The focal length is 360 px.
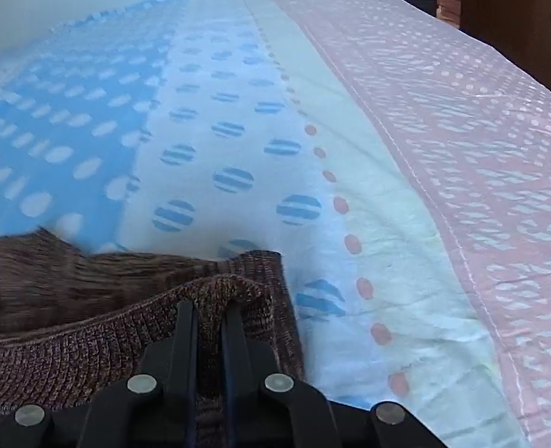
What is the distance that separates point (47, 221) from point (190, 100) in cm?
21.0

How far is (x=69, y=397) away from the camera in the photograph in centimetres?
11.8

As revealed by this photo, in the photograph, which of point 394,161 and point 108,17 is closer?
point 394,161

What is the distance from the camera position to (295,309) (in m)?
0.200

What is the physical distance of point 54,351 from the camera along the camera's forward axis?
0.128 m

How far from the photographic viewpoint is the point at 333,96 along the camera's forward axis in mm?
376

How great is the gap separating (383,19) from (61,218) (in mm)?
653

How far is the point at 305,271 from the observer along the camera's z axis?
218 mm

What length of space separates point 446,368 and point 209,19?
74.0 cm

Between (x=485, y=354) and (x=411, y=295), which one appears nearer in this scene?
(x=485, y=354)

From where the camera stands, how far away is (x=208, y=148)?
1.015ft

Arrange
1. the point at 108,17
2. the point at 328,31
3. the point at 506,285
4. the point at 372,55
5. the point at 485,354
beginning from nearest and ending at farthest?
the point at 485,354 < the point at 506,285 < the point at 372,55 < the point at 328,31 < the point at 108,17

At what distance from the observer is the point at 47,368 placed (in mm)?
123

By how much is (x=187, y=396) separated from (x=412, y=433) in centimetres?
4.9

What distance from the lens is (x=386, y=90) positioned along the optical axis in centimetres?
38.6

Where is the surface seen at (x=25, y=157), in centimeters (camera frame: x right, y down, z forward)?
(-28.3, -7.7, 33.8)

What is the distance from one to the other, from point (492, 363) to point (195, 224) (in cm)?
21.1

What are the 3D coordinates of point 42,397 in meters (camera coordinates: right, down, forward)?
(-0.093, 0.075, 0.116)

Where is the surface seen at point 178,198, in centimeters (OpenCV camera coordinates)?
(-7.2, -1.9, 26.5)

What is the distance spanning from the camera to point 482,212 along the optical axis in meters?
0.247

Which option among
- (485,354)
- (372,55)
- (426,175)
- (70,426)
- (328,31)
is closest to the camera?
(70,426)

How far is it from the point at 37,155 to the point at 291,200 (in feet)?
0.951

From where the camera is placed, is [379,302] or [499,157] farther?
[499,157]
